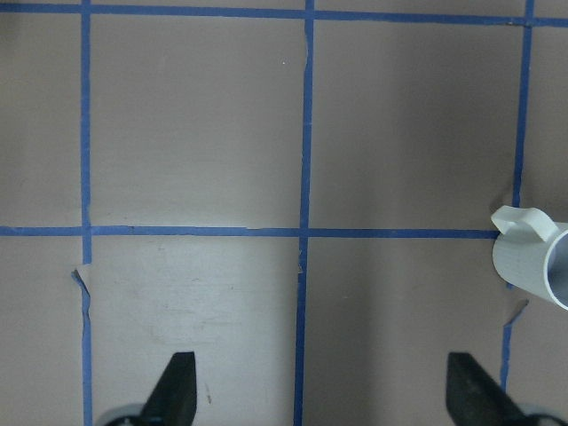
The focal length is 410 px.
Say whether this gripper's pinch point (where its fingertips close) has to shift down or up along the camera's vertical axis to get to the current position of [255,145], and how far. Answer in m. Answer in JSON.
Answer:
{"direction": "up", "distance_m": 0.133}

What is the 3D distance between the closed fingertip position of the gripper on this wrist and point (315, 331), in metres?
0.32

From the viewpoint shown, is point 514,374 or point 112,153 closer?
point 112,153

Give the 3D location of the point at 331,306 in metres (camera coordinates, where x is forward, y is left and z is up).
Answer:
(0.471, -0.050, -0.108)

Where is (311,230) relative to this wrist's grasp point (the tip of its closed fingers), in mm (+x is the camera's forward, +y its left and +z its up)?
(304, -14, 38)

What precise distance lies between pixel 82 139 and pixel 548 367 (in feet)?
1.96

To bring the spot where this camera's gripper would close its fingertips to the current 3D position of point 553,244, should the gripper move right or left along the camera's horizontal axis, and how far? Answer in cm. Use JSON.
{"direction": "right", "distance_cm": 23.1}

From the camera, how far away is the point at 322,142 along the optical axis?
458 millimetres

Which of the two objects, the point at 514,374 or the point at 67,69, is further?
the point at 514,374

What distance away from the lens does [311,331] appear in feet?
1.55

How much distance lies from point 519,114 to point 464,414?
1.403ft

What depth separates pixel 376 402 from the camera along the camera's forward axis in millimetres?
481

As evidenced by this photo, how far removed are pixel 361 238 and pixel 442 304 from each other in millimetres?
123

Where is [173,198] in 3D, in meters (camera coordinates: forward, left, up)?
(0.457, 0.127, 0.015)

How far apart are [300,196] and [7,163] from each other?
0.32 m

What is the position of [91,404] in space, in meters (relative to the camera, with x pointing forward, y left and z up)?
(0.470, 0.225, -0.221)

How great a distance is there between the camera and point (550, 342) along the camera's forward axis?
0.48 metres

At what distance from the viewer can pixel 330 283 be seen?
1.539ft

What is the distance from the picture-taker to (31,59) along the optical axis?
0.44m

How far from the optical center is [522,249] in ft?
1.36

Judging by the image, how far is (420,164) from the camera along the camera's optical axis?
463 millimetres

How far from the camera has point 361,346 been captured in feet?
1.56

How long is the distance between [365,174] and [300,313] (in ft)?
0.57

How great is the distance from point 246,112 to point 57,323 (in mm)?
319
